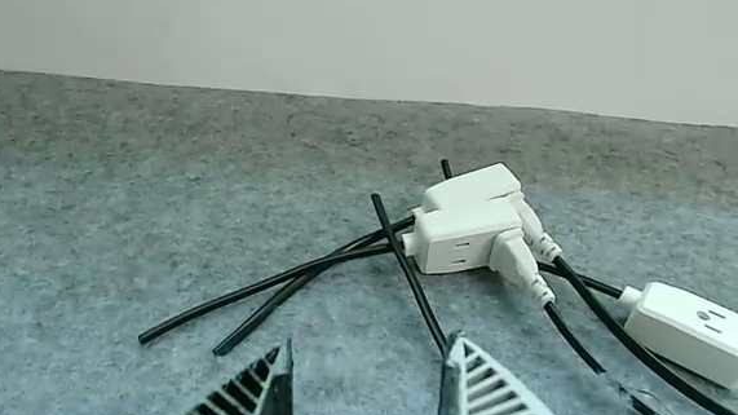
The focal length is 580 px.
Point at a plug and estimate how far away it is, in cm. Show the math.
Pixel: (681, 326)
Edge pixels: (671, 360), (700, 298)
Size in pixels = sqrt((700 - 671)^2 + (360 - 298)^2) = 68 px
True size: about 3.0 cm
Distance from the camera = focal length * true size / size in pixels = 580 * 3.0 / 68 = 25.6 cm
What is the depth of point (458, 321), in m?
0.273
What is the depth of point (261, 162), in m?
0.382
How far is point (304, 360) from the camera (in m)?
0.254
